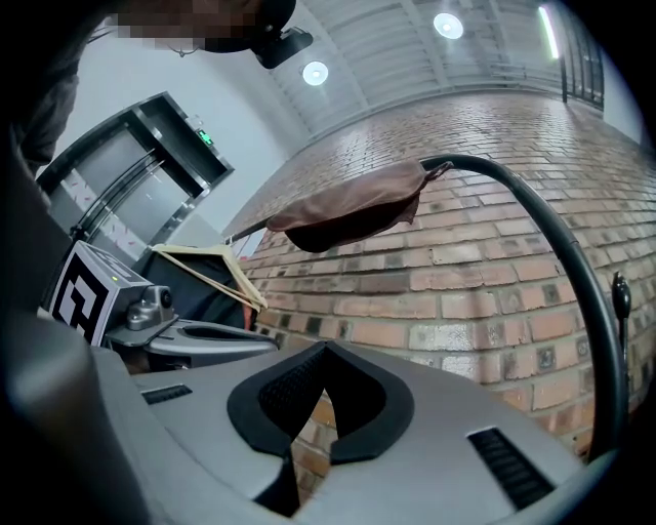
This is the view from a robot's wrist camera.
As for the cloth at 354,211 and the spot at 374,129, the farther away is the spot at 374,129.
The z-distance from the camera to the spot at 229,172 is 2.13 m.
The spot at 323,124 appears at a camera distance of 3.29 m.
